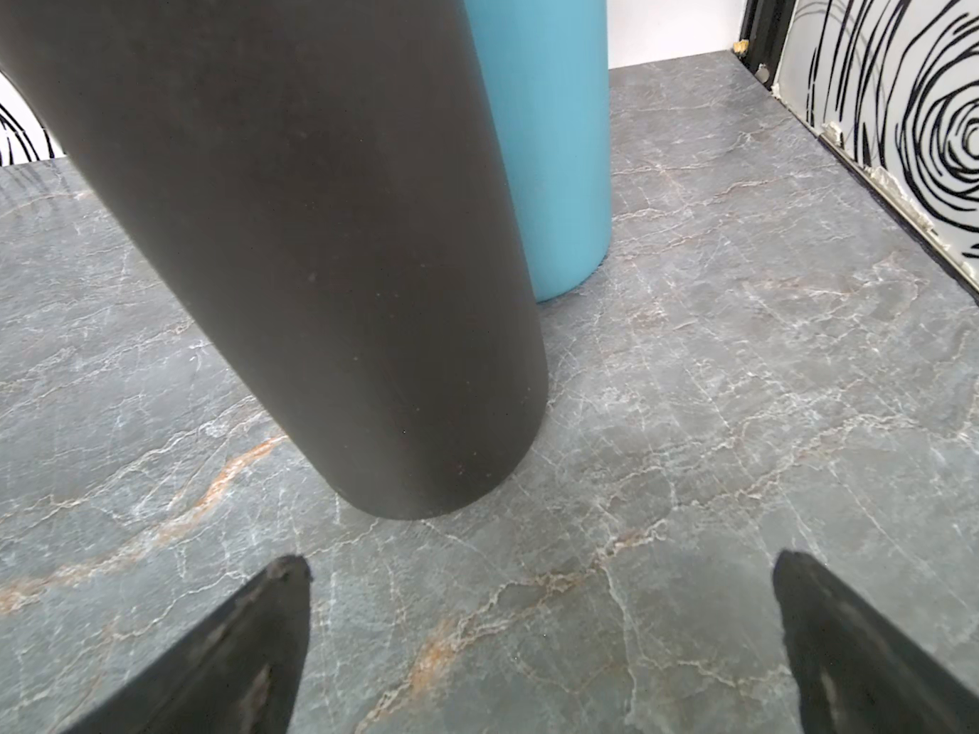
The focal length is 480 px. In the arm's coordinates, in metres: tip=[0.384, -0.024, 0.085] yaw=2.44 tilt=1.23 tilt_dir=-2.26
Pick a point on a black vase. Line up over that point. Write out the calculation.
Black vase: pixel (288, 213)
Where the gripper would land: (555, 659)
Gap right in the picture ~ -0.047 m
Gap up in the picture ~ 0.044 m
Picture right, in the arm's axes = (cos(yaw), sin(yaw)) = (cos(2.44), sin(2.44)) = (-0.764, 0.645)
Picture up, in the arm's axes = (-sin(yaw), cos(yaw)) = (-0.645, -0.764)
Move = gap right * picture right + gap up * picture up = -0.047 * (-0.764, 0.645) + 0.044 * (-0.645, -0.764) = (0.008, -0.064) m
Goal = tip + move = (0.384, -0.024) + (0.008, -0.064) = (0.392, -0.088) m
Distance to move = sqrt(0.008**2 + (-0.064)**2) = 0.064 m
Lined up before moving (within 0.02 m)? 0.064 >= 0.02, so no
